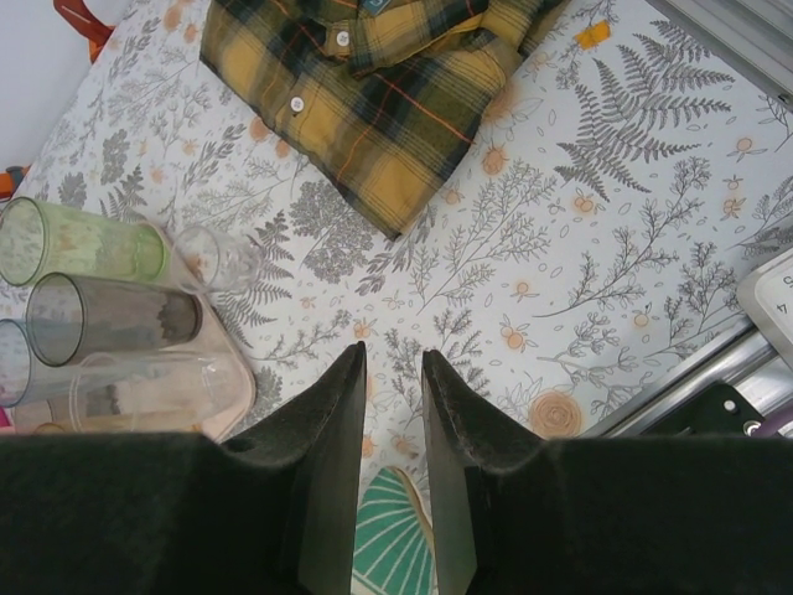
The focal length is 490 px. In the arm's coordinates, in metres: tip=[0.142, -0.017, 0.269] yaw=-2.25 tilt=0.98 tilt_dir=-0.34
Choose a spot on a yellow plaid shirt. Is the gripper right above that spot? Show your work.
Yellow plaid shirt: at (372, 87)
Going straight down, the gripper lands at: (544, 330)
Offset right in the image ≈ -0.135 m
Offset up in the image ≈ 0.205 m
Image right, in the arm's axes = (cos(yaw), sin(yaw)) = (cos(-2.25), sin(-2.25)) = (-0.628, -0.778)
Image up, in the arm's axes = (-sin(yaw), cos(yaw)) = (0.778, -0.628)
Move = offset right × image right + offset up × image up = -0.135 × (-0.628, -0.778) + 0.205 × (0.778, -0.628) = (0.244, -0.024) m
New position = tip + move = (0.142, -0.017) + (0.244, -0.024) = (0.386, -0.041) m
Distance to move = √(0.244² + (-0.024)²) = 0.245 m
Lined up (within 0.02 m)? 0.245 ≥ 0.02, so no
